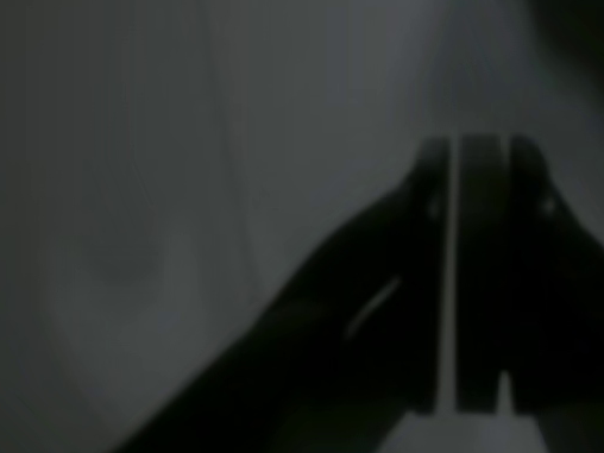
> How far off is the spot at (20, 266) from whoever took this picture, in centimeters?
23.4 cm
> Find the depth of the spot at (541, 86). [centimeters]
19.2 cm
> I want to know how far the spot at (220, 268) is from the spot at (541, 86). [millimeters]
116 mm
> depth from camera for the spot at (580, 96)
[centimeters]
18.6 cm
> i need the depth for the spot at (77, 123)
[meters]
0.236 m
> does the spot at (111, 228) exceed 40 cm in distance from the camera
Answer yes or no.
No
